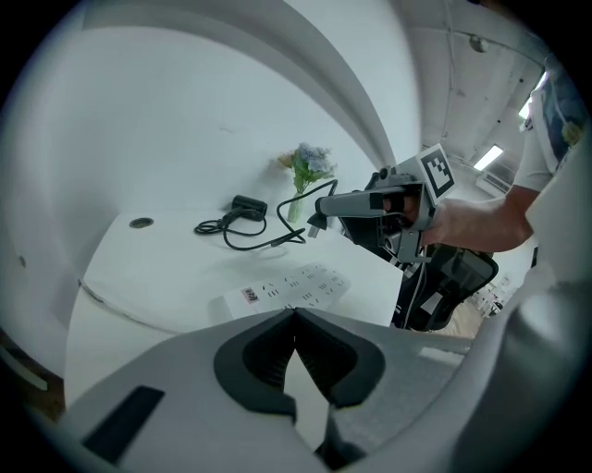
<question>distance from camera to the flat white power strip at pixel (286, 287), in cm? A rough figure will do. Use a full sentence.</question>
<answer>From the lens, the flat white power strip at pixel (286, 287) is about 21 cm away.</answer>
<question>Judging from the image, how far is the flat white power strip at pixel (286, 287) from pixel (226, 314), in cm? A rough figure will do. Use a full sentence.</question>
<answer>The distance of the flat white power strip at pixel (286, 287) from pixel (226, 314) is about 10 cm.</answer>
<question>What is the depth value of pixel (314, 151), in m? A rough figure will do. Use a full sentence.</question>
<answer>From the lens, pixel (314, 151) is about 0.44 m away.</answer>
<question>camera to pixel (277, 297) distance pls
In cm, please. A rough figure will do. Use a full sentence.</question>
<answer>The z-distance from the camera to pixel (277, 297) is 19 cm.</answer>
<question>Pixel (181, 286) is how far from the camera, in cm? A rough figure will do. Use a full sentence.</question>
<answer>From the viewpoint of this photo, pixel (181, 286) is 17 cm away.</answer>
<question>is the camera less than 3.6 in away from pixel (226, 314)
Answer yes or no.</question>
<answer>No</answer>
